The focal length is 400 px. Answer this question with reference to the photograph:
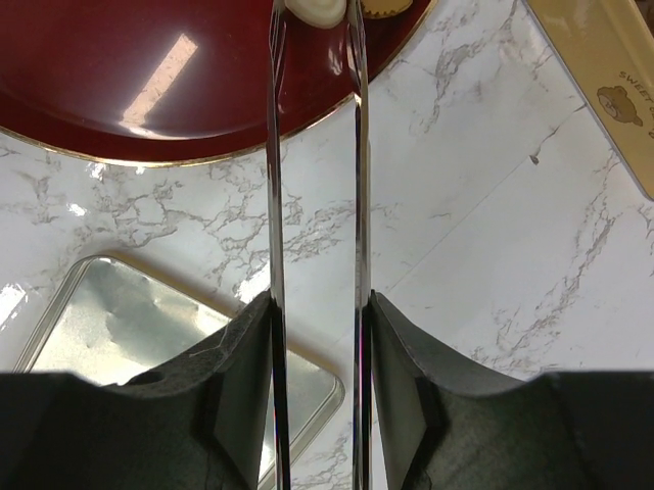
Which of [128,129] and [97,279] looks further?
[97,279]

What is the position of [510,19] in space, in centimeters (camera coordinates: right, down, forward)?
(9.7, -11.9, 20.8)

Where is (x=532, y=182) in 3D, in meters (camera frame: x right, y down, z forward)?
(0.125, -0.038, 0.238)

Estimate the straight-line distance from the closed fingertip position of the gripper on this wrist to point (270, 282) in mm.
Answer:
101

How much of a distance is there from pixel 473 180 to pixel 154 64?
0.183 m

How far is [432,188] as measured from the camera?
0.769 feet

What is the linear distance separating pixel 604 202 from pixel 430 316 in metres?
0.129

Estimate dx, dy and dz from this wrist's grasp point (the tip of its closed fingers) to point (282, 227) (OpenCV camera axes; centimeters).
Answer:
(-2.3, -3.2, 8.6)

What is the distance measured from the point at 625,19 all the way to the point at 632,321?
0.208 meters

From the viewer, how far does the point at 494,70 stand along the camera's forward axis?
215 millimetres

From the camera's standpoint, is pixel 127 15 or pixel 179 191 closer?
pixel 127 15

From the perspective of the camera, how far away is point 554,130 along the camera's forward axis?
0.751ft

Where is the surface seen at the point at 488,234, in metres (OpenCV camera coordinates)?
(0.102, -0.007, 0.247)

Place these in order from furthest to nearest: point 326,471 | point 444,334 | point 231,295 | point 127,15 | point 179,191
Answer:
point 326,471
point 444,334
point 231,295
point 179,191
point 127,15

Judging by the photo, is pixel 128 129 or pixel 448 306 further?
pixel 448 306

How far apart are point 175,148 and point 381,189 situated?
0.114 meters

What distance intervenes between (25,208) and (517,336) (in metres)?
0.315

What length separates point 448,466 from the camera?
0.060m

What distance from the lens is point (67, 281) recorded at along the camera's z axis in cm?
23.2

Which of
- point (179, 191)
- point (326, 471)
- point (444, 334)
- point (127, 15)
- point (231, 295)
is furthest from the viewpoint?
point (326, 471)

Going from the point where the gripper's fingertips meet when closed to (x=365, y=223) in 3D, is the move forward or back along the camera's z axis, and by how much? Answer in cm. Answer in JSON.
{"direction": "forward", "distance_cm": 8.9}

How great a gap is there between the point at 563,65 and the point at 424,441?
0.759 feet

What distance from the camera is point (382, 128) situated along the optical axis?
22.1 centimetres

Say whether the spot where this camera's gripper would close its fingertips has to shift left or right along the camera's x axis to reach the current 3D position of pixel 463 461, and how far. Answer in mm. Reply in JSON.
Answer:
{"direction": "right", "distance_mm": 21}

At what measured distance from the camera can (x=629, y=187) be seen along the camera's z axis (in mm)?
245

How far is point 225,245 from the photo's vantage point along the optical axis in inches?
9.26

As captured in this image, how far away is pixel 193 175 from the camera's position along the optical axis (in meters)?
0.220
